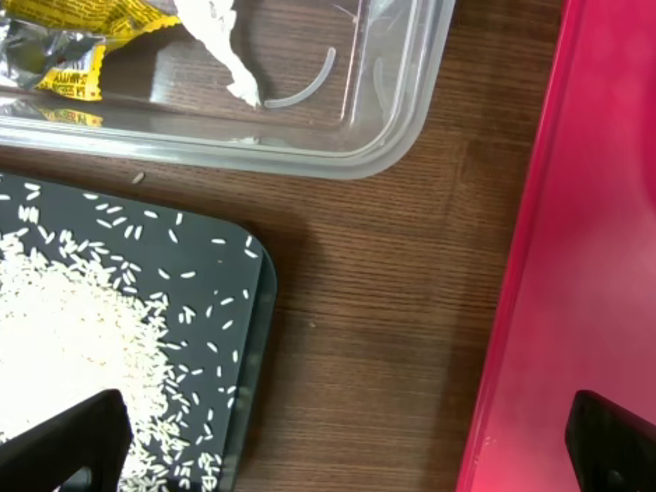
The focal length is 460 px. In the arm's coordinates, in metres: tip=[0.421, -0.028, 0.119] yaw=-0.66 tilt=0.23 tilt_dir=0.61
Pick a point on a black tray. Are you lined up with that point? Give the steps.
Black tray: at (234, 264)
Where the gripper would land: (331, 261)
Offset right in the image ~ -0.046 m
Offset up in the image ~ -0.001 m
Image right, in the arm's axes = (cos(yaw), sin(yaw)) = (cos(-0.66), sin(-0.66)) = (0.790, -0.613)
Image up, in the arm's axes = (-sin(yaw), cos(yaw)) = (0.613, 0.790)
Move = offset right * image right + offset up * image up = -0.046 * (0.790, -0.613) + (-0.001) * (0.613, 0.790) = (-0.037, 0.027) m
New position = tip + move = (0.421, -0.028) + (-0.037, 0.027) = (0.384, -0.001) m
Length of the move = sqrt((-0.037)**2 + 0.027**2) = 0.046 m
Lined up (within 0.02 m)? 0.046 >= 0.02, so no
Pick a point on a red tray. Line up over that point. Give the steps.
Red tray: at (645, 320)
Where the gripper would land: (331, 261)
Offset right in the image ~ 0.167 m
Offset up in the image ~ -0.035 m
Image right, in the arm's axes = (cos(yaw), sin(yaw)) = (cos(-0.66), sin(-0.66)) = (0.790, -0.613)
Image up, in the arm's axes = (-sin(yaw), cos(yaw)) = (0.613, 0.790)
Move = offset right * image right + offset up * image up = 0.167 * (0.790, -0.613) + (-0.035) * (0.613, 0.790) = (0.110, -0.130) m
New position = tip + move = (0.421, -0.028) + (0.110, -0.130) = (0.531, -0.158) m
Length of the move = sqrt(0.110**2 + (-0.130)**2) = 0.170 m
Lined up already (within 0.02 m)? 0.170 >= 0.02, so no
